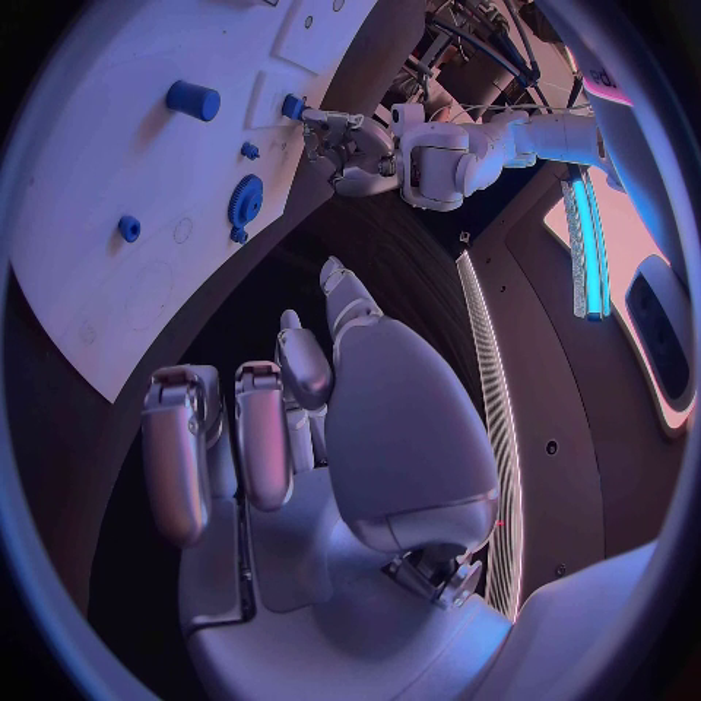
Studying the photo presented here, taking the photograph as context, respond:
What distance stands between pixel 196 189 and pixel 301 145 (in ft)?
0.699

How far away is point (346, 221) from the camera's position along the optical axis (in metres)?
1.191

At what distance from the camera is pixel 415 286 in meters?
1.365

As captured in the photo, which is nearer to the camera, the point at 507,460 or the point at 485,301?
the point at 507,460

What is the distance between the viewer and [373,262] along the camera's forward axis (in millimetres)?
1158

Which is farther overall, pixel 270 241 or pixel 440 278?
pixel 440 278

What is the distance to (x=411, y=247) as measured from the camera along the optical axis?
1.694 metres

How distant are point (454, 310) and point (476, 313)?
0.440 metres

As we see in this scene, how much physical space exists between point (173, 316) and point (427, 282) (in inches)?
66.28

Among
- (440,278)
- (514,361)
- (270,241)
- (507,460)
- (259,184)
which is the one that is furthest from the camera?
(440,278)

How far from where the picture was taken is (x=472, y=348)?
1.602 m

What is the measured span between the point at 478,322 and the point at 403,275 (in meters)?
1.107

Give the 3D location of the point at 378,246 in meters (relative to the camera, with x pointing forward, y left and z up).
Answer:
(1.308, -0.240, 0.593)

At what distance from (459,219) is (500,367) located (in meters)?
1.933

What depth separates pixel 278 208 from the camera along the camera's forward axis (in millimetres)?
330

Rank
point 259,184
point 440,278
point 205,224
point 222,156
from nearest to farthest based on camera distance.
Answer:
1. point 222,156
2. point 205,224
3. point 259,184
4. point 440,278

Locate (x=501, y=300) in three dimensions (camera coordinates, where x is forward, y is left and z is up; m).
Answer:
(1.612, -1.601, 0.413)

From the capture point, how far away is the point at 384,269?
120.3cm

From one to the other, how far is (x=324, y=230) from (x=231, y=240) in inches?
33.58

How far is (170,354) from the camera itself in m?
0.219

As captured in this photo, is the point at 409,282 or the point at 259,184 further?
the point at 409,282

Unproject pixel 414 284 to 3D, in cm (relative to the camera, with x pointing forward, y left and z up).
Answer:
(137.1, -51.0, 39.4)

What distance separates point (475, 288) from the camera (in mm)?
2031
